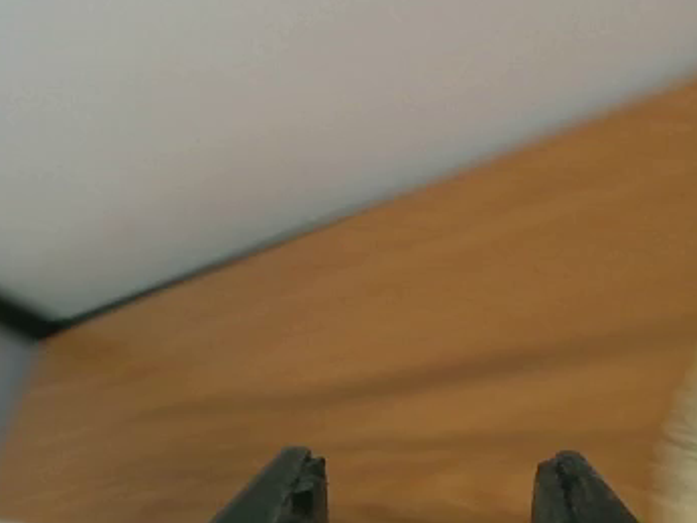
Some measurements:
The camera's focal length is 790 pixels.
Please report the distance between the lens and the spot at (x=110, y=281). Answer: 77.0 centimetres
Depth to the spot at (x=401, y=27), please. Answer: 39.8 centimetres
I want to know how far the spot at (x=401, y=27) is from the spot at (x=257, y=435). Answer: 25.3 centimetres
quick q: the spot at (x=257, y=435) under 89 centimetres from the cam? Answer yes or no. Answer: yes
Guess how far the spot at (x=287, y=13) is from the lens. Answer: 40.9 centimetres
